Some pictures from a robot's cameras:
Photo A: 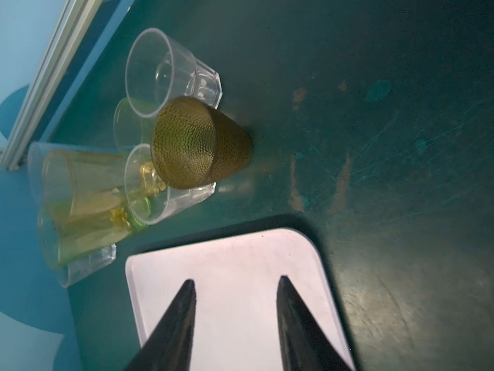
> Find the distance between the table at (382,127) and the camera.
18.8 centimeters
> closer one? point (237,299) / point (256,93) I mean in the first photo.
Point (256,93)
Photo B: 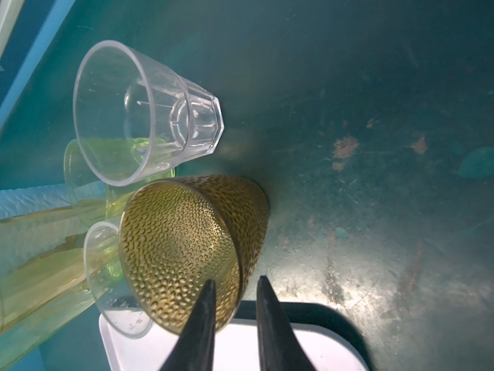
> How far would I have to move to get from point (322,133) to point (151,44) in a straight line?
19.8 centimeters
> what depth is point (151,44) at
20.9 centimeters
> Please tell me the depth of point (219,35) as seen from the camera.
17.5 centimeters
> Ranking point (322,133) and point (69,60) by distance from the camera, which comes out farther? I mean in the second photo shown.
Point (69,60)
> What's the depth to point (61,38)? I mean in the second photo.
27.6 centimeters
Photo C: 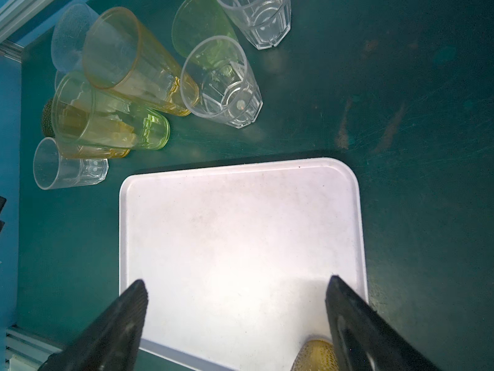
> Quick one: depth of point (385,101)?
24.1 centimeters
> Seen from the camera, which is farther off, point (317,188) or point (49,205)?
Point (49,205)
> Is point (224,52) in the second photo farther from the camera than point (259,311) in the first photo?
No
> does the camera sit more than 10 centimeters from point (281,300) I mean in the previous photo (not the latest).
Yes
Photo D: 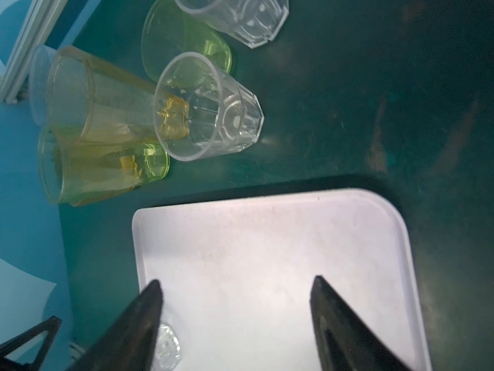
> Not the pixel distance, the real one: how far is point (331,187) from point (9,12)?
65.9 centimeters
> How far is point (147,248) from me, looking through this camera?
36.3 centimeters
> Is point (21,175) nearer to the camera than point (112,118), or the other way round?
Point (112,118)
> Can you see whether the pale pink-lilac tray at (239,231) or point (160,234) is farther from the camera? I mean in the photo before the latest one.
Point (160,234)
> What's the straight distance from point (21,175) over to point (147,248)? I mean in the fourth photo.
50.8 centimeters
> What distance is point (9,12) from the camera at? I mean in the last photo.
35.9 centimeters
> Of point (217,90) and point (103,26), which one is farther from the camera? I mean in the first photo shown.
Point (103,26)
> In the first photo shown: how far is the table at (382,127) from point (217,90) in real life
18.5 centimeters
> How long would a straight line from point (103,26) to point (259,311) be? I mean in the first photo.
53.0 centimeters
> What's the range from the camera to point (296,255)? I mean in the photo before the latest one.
27.3 centimeters
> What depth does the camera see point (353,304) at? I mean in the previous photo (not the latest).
8.3 centimeters
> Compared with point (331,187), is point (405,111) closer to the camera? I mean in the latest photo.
Yes
